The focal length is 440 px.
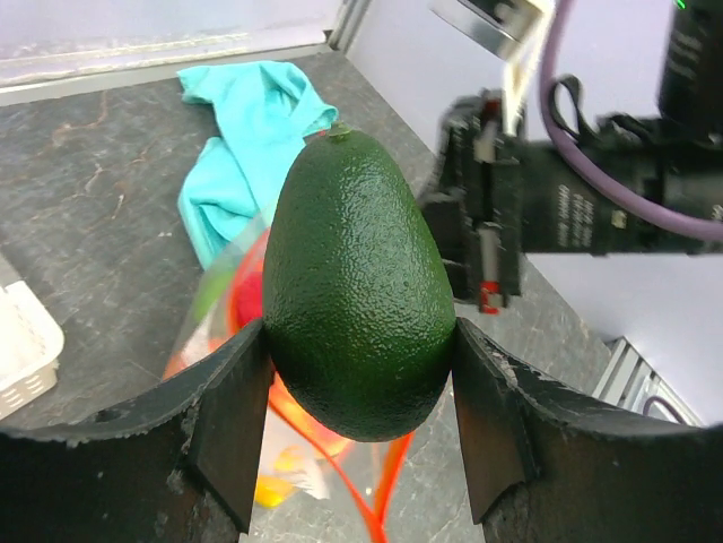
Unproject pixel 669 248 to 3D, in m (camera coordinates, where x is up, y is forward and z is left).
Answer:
(0.010, 0.193, -0.133)

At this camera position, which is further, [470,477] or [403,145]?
[403,145]

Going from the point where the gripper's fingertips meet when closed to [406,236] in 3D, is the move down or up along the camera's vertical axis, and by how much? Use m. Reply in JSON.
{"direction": "up", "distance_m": 0.028}

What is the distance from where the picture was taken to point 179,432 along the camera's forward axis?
0.228ft

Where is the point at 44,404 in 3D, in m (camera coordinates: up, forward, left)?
(-0.108, 0.354, 0.263)

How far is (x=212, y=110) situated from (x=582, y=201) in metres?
0.53

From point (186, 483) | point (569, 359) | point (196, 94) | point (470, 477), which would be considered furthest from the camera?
point (569, 359)

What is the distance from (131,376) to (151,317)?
0.194ft

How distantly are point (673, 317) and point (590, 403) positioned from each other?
732mm

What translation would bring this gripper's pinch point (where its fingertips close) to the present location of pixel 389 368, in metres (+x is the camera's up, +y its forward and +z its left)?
(-0.006, -0.037, -0.008)

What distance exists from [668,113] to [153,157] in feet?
1.67

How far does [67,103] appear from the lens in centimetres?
49.9

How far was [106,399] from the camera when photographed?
0.37 m

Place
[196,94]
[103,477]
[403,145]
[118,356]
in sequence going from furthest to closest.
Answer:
[403,145], [196,94], [118,356], [103,477]

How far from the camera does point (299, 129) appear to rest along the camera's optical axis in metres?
0.61

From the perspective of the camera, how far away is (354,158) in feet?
0.39

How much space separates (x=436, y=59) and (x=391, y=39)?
0.322 feet

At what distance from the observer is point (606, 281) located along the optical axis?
713 millimetres

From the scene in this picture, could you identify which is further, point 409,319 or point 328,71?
point 328,71

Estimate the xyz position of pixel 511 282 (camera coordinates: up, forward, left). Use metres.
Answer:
(-0.006, 0.212, -0.069)

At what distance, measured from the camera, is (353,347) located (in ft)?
0.36

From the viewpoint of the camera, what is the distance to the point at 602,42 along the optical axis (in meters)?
0.57

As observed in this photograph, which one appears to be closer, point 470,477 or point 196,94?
point 470,477

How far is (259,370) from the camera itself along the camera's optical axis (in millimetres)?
118

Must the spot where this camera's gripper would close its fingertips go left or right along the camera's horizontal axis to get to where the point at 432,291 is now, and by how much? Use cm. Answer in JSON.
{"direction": "right", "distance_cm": 2.0}

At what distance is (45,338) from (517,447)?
34.0cm

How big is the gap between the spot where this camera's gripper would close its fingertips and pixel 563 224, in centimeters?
11.3
